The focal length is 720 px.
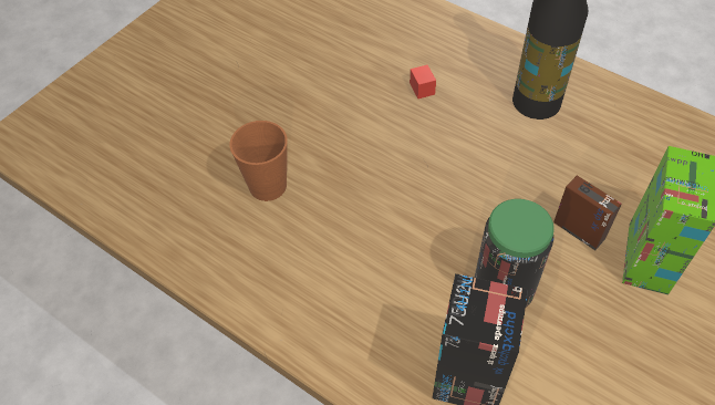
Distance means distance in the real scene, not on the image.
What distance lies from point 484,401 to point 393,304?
0.173m

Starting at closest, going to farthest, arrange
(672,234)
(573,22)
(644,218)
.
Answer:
(672,234), (644,218), (573,22)

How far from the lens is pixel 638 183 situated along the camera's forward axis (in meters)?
1.028

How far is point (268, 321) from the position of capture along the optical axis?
92.1 centimetres

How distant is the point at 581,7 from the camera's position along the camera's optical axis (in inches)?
37.16

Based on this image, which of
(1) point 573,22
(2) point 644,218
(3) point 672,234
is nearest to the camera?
(3) point 672,234

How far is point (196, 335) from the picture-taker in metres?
1.594

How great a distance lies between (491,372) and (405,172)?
37.8 centimetres

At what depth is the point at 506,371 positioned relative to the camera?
2.430 feet

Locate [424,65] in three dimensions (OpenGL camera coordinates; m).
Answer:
(0.105, 0.215, -1.129)

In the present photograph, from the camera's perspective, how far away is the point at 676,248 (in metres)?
0.843

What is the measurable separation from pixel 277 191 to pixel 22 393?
34.64 inches

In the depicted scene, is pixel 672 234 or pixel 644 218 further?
pixel 644 218

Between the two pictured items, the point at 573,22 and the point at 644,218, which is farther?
the point at 573,22

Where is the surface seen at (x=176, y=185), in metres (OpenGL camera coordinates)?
(-0.261, 0.025, -1.048)

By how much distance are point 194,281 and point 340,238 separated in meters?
0.201

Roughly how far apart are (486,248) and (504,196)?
0.675 ft

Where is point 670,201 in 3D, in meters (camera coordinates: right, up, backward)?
(0.351, 0.001, -0.802)

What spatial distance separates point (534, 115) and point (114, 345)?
1.033 m

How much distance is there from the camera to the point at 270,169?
959 millimetres

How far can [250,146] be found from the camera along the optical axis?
1.009 meters

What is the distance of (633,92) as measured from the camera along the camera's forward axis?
1129 mm
